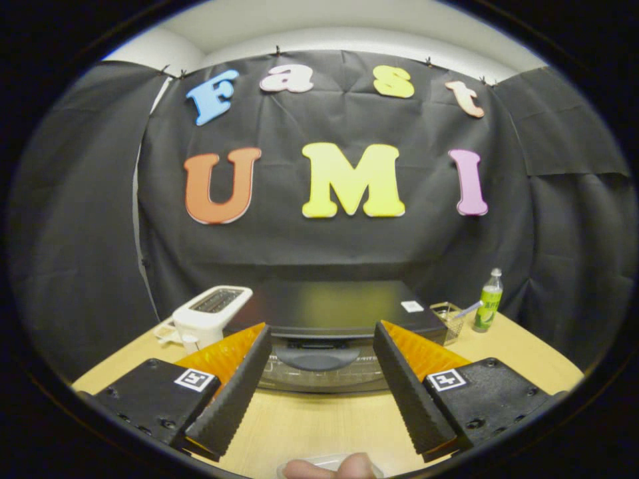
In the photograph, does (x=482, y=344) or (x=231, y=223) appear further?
(x=231, y=223)

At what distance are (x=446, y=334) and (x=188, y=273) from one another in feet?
2.67

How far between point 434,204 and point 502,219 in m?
0.38

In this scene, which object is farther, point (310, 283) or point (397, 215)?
point (397, 215)

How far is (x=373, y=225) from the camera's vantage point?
686 millimetres

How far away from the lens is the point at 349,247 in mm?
690

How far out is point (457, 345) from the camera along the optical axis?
38.9 centimetres

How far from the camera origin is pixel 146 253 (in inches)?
26.74

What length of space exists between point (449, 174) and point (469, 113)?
0.48 metres

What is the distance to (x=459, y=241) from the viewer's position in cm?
67.3

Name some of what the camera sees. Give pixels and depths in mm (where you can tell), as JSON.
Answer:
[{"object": "wooden table", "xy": [319, 426]}, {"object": "toaster oven", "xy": [329, 313], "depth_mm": 322}]

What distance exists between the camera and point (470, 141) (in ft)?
2.13

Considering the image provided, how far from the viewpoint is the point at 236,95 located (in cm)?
66.4

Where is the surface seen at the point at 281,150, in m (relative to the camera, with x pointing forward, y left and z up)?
(0.692, 0.135, 0.365)

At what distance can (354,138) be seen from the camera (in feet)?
2.28

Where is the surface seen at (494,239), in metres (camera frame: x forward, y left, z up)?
(0.666, -0.727, 0.002)

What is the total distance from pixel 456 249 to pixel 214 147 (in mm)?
1019
